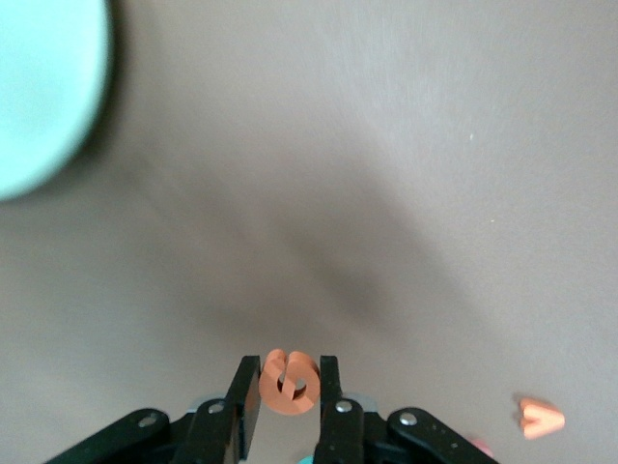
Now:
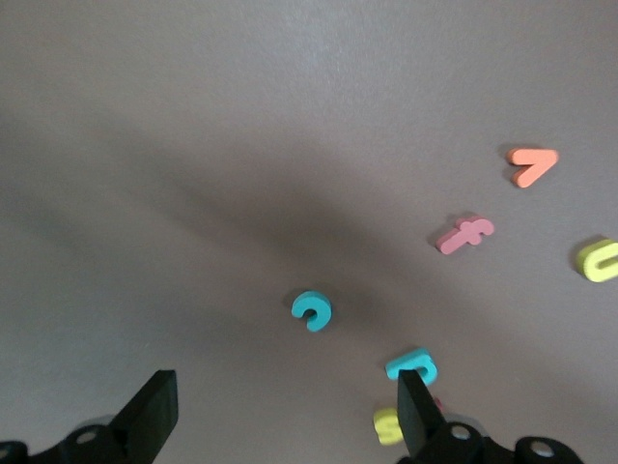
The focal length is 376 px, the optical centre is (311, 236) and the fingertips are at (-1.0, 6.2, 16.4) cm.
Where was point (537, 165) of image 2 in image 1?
[544, 424]
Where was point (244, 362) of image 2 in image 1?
out of view
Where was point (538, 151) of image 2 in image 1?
[548, 411]
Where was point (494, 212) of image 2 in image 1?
[500, 445]
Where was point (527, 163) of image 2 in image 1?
[535, 417]
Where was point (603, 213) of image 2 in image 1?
out of view
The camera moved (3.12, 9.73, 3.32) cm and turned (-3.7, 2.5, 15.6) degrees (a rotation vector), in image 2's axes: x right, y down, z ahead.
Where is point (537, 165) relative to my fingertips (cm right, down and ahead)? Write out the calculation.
Same point in image 1: (544, 424)
Lens distortion: small
With the camera's turn undone = (544, 424) rotated by (3.7, -2.5, -15.6) degrees = (553, 327)
Shift in y = 327 - 165 = 162 px
Pixels from centre = 327 - 236 = 91 px
Depth = (focal length * move down - pixels from centre * move ahead) / shift = (376 * 9.73 - 91 * 3.32) / 162 = (3658.48 - 302.12) / 162 = 3356.36 / 162 = 20.7 cm
Right of the camera ~ 12.6 cm
Down from the camera ~ -3.9 cm
Offset = (right, down, depth) - fingertips = (12.6, -3.9, 20.7) - (-1.0, 6.2, 16.4) = (13.6, -10.1, 4.3) cm
Between the fingers? no
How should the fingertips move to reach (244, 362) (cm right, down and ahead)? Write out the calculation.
Same point in image 1: out of view, so can't triangulate
Estimated depth ~ 25.3 cm
Right of the camera = (x - centre x) * depth / focal length = (244 - 311) * 25.3 / 376 = -4.5 cm
Down from the camera = (y - centre y) * depth / focal length = (362 - 236) * 25.3 / 376 = 8.5 cm
Offset = (right, down, depth) - fingertips = (-4.5, 8.5, 25.3) - (-1.0, 6.2, 16.4) = (-3.5, 2.3, 8.9) cm
Between the fingers? no
